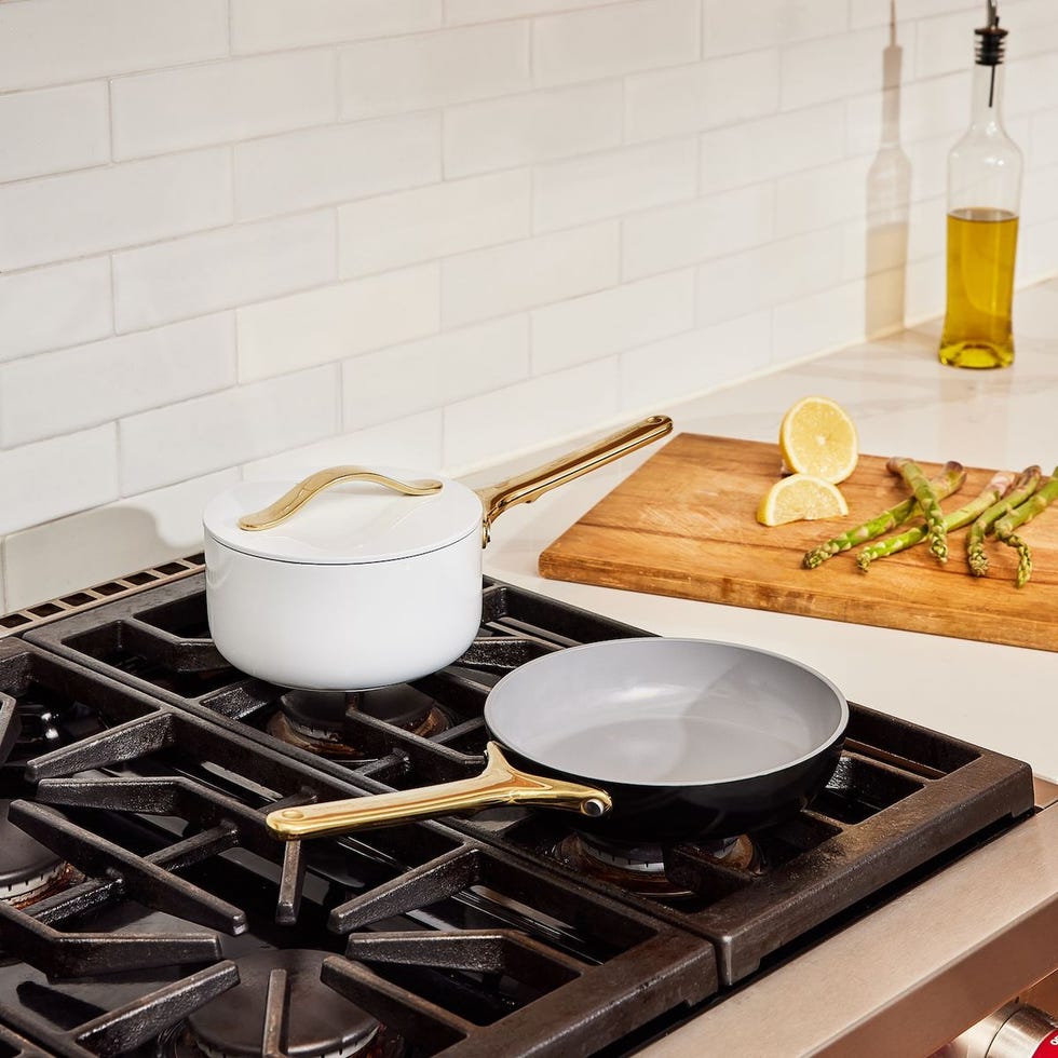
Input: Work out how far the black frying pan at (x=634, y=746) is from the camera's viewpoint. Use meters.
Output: Approximately 1.452 m
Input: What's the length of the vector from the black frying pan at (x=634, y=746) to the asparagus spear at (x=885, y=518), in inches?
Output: Approximately 17.9 in
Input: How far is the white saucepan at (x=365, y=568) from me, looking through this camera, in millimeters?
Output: Approximately 1451 mm
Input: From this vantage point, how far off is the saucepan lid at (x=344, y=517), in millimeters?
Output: Approximately 1517 mm
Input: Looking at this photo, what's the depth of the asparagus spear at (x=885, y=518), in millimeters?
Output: Approximately 1837 mm
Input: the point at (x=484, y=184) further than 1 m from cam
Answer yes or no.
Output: Yes
